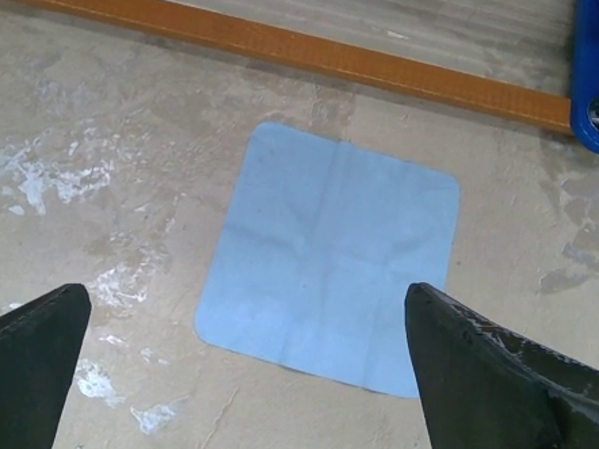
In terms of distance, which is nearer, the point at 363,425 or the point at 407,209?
the point at 363,425

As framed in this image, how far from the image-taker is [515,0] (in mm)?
365

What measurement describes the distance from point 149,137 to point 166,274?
8.1 centimetres

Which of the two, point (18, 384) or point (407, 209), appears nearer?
point (18, 384)

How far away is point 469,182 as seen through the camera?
33.2 cm

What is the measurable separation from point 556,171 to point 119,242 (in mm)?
273

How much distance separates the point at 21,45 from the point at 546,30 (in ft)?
1.129

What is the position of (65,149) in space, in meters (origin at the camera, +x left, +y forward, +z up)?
(0.135, 0.296, 0.043)

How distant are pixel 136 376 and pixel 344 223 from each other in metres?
0.144

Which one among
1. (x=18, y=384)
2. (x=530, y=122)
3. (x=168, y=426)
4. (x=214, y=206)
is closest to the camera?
(x=18, y=384)

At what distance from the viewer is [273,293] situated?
0.299m

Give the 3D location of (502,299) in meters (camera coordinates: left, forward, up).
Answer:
(-0.120, 0.320, -0.044)

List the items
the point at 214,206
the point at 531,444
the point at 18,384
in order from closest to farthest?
the point at 531,444 → the point at 18,384 → the point at 214,206

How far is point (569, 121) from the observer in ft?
1.066

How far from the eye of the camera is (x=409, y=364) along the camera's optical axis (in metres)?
0.302

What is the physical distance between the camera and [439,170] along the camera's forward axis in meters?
0.330

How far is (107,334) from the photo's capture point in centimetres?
28.0

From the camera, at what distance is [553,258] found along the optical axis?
13.00 inches

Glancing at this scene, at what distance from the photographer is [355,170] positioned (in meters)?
0.321

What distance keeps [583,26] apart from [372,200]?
18.0 centimetres

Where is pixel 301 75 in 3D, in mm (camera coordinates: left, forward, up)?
(-1, 329, 94)

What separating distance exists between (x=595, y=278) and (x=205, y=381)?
9.56 inches
